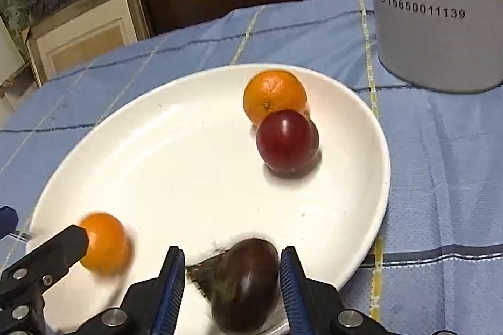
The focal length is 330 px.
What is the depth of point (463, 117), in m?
0.211
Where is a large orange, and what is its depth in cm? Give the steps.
Pixel: (273, 90)
Endpoints: (243, 103), (303, 86)
Span in the image = √((303 − 243)² + (103 − 86)²) = 62 px
Physical span ≈ 4.5 cm
Depth = focal length × physical span ÷ span in the image = 330 × 4.5 ÷ 62 = 24.0 cm
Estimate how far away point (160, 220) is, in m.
0.231
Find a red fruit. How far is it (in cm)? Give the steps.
Pixel: (288, 144)
Endpoints: (264, 119), (309, 163)
Span in the image = √((309 − 264)² + (163 − 119)²) = 63 px
Physical span ≈ 3.9 cm
Depth = focal length × physical span ÷ span in the image = 330 × 3.9 ÷ 63 = 20.4 cm
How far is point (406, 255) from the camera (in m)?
0.159
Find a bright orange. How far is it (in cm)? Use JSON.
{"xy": [109, 253], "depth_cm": 19.2}
